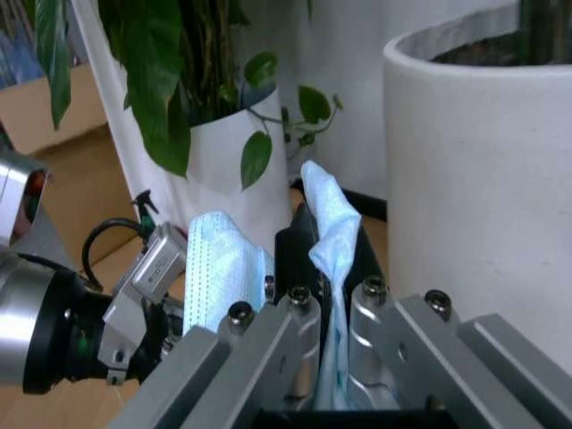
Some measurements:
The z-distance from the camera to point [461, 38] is 470 millimeters.
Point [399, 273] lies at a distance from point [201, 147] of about 489 millimeters.
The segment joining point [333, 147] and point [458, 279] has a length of 788 millimeters.
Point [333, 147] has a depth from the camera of 1052 millimeters.
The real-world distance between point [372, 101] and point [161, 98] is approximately 627 millimeters.
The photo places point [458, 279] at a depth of 302 millimeters.
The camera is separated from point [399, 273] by 414 millimeters.
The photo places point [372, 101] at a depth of 892 millimeters.
